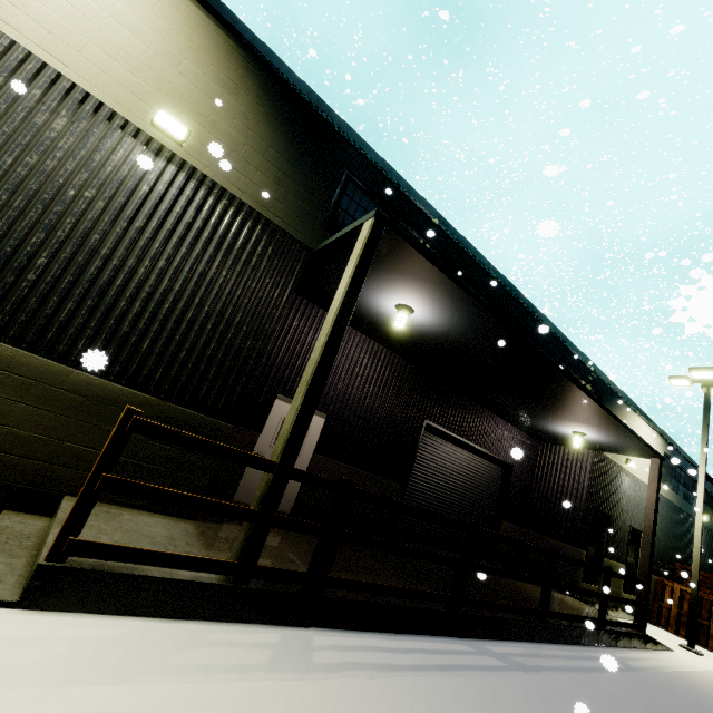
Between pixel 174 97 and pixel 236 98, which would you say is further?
pixel 236 98

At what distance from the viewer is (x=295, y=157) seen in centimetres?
665

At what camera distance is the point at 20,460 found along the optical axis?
436cm

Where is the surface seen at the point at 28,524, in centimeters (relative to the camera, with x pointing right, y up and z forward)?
(-379, -194, 412)

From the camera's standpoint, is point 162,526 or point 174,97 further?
point 174,97

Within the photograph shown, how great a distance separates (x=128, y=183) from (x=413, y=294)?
16.0 ft

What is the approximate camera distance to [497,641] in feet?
20.2

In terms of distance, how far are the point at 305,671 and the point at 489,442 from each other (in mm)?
10678

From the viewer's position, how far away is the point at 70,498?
454 cm

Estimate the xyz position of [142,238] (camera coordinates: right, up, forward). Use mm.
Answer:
(-3123, 1712, 5191)

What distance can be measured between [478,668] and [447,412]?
7274mm

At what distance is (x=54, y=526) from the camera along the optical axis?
3.64 m

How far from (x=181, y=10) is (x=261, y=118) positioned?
5.88ft

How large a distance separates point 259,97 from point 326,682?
26.8ft

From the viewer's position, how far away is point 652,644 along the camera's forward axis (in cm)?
1005

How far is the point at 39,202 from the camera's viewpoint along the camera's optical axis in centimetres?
457

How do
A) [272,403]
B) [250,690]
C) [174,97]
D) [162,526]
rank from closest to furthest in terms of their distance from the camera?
[250,690], [162,526], [174,97], [272,403]

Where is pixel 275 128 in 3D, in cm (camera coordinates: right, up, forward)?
(-146, 412, 645)

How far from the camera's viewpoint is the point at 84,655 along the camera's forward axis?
2.63 meters

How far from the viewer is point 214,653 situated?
125 inches

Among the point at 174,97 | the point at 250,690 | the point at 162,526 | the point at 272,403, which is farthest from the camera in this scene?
the point at 272,403

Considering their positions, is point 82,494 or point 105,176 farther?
point 105,176

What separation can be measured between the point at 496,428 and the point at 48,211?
13.1m
